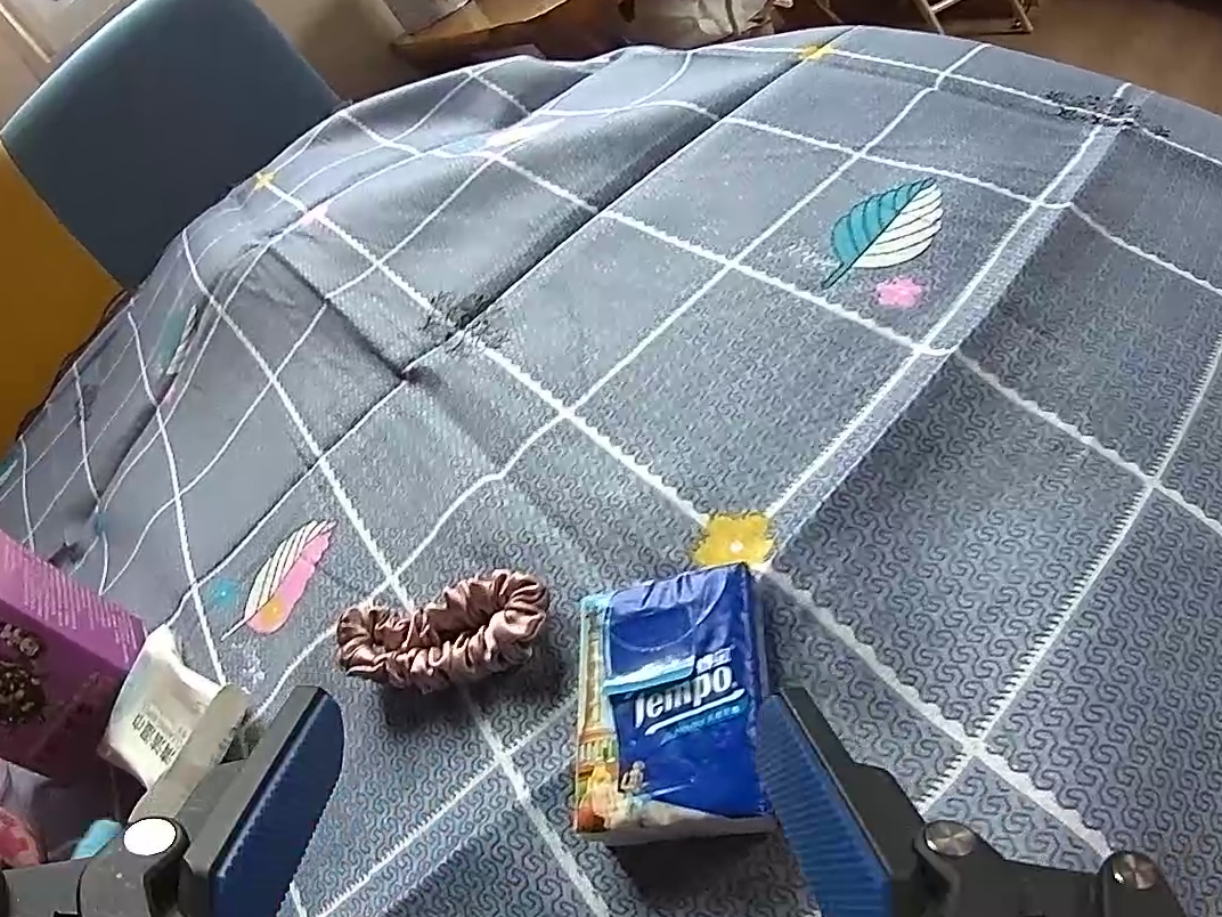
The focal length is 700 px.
1. From the camera's view, the space between the tissue pack seen at 667,712 and the scrunchie seen at 445,626 lies on which side of the scrunchie seen at 445,626, left or right?
right
2. From the camera's view, which of right or left makes the statement 'the tissue pack seen at 667,712 lies to the ___ of the scrunchie seen at 445,626' untrue?
left
